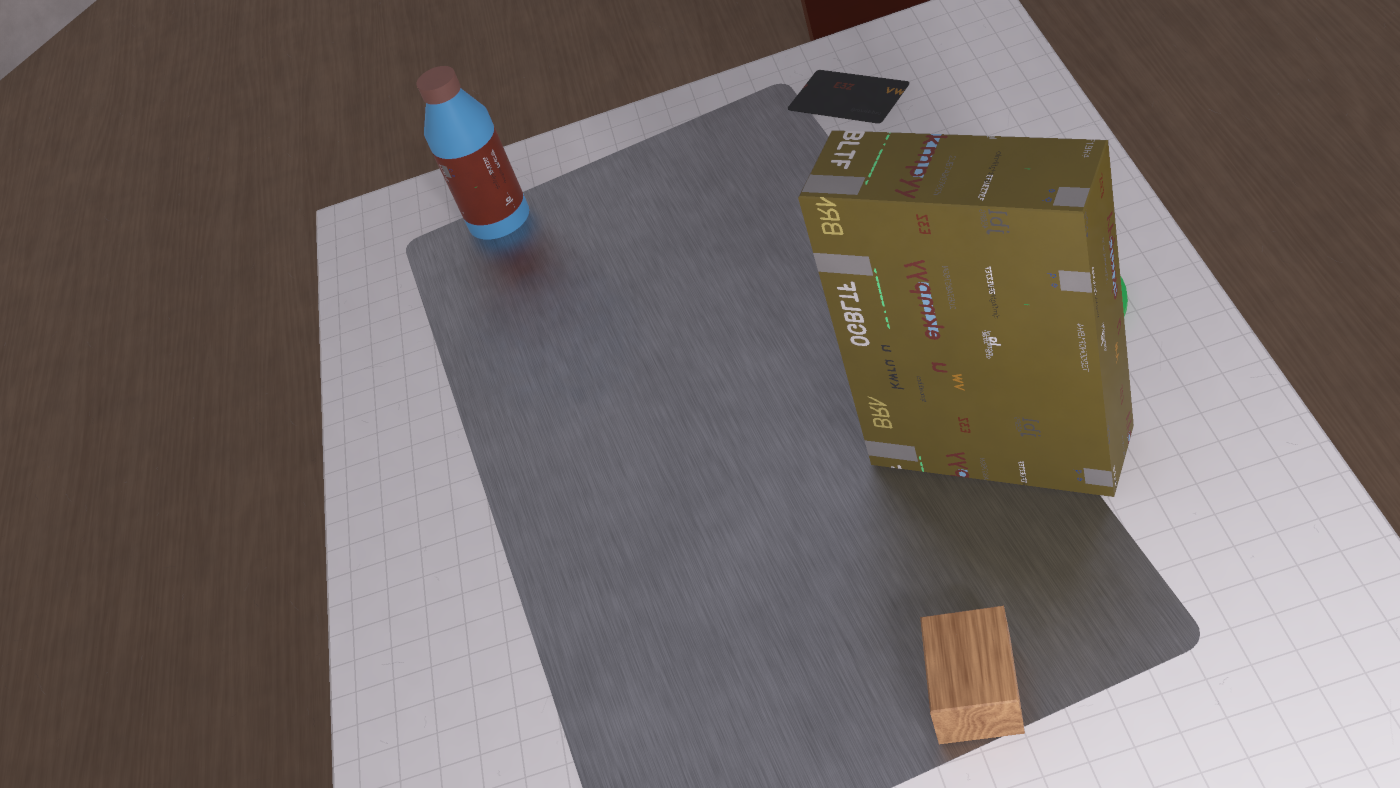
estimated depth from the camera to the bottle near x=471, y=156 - 1183 millimeters.
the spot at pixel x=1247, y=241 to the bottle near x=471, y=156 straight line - 1112 millimeters.
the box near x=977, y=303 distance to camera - 832 millimeters.
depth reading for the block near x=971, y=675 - 815 millimeters.
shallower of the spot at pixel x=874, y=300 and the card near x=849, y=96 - The spot at pixel x=874, y=300.
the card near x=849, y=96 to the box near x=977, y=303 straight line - 456 millimeters.
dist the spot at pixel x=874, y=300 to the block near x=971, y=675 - 209 millimeters.
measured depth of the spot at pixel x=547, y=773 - 881 millimeters.
